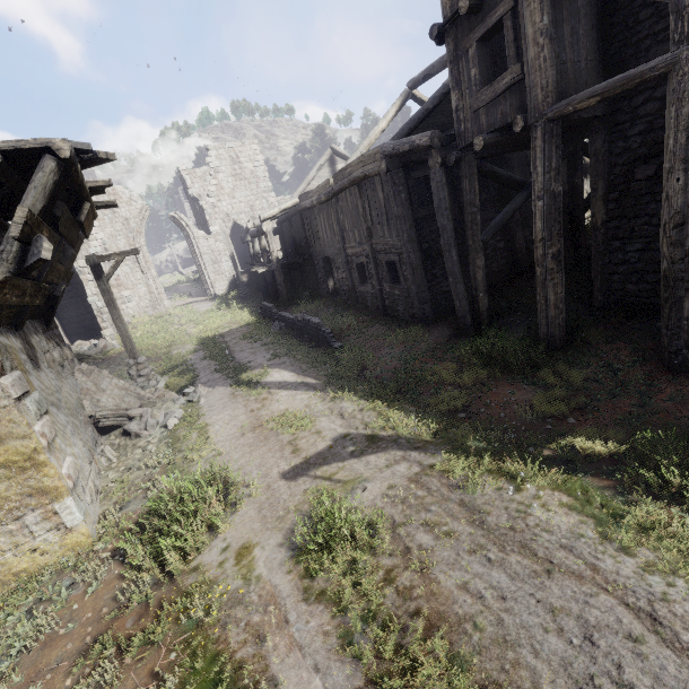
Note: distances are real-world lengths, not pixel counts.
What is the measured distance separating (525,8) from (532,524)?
29.5 ft

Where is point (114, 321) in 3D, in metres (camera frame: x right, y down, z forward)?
(-7.58, -0.78, 11.99)

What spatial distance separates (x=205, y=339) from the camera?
16780mm

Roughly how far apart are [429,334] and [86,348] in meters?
19.0

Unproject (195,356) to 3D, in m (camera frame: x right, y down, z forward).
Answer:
(-6.15, 0.47, 15.05)

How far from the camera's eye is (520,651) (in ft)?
10.4

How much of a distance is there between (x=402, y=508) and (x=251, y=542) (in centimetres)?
217

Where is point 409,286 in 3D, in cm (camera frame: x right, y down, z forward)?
(228, -205, 1262)

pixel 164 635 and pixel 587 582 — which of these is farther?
pixel 164 635

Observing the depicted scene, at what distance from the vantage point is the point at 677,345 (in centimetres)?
640

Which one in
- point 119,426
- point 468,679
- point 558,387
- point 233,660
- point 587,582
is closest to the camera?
point 468,679

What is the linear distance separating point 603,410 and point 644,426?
0.73 meters

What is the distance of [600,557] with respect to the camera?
12.2 feet

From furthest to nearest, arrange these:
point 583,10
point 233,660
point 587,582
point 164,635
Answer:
point 583,10
point 164,635
point 233,660
point 587,582

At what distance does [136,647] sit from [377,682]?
9.54ft

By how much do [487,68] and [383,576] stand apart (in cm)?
1035

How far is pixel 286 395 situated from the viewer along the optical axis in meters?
9.41

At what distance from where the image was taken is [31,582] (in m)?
5.66

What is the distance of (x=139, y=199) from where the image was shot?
2641 cm

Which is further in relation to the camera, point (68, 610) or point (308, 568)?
point (68, 610)

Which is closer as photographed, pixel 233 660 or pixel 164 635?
pixel 233 660

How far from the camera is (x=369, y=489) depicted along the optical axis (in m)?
5.54

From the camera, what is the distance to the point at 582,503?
175 inches
